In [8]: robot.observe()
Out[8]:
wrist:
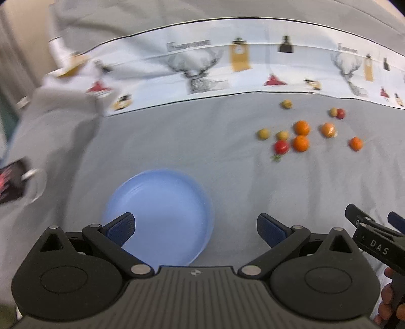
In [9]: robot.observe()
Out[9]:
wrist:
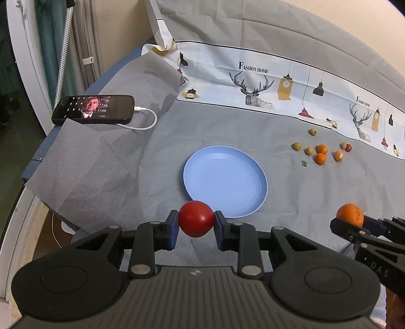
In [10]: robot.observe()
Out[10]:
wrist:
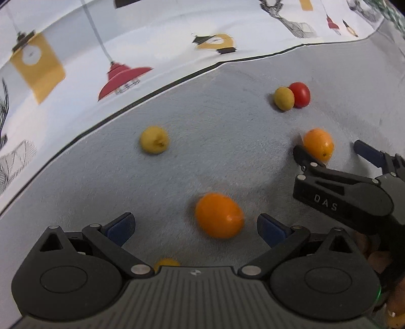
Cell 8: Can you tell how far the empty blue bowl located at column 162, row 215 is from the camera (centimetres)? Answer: 32.9 centimetres.
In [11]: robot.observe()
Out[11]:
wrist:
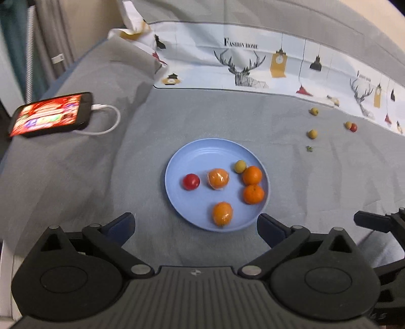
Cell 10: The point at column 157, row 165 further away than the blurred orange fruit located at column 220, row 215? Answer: Yes.
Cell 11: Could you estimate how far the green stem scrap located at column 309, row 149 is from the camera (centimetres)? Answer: I'd estimate 43.1 centimetres.
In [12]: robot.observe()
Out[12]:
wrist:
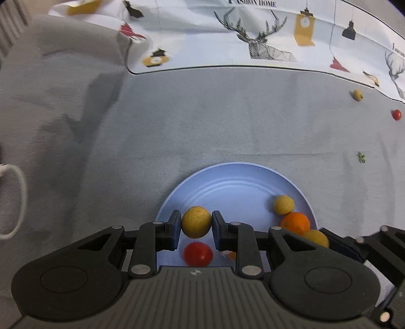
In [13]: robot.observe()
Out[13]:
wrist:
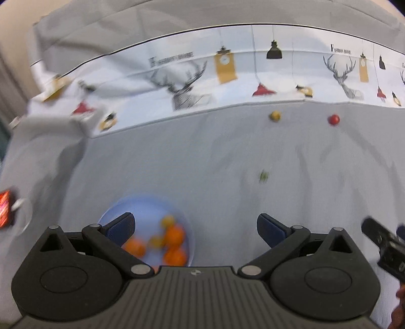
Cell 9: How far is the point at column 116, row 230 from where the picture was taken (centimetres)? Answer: Depth: 9.1 centimetres.
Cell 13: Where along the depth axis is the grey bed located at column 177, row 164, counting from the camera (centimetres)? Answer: I'd say 41.2 centimetres.
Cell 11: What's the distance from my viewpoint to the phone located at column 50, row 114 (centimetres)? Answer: It's 21.4 centimetres away.
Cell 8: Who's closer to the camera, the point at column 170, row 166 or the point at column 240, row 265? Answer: the point at column 240, row 265
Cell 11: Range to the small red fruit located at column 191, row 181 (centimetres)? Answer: 33.7 centimetres.
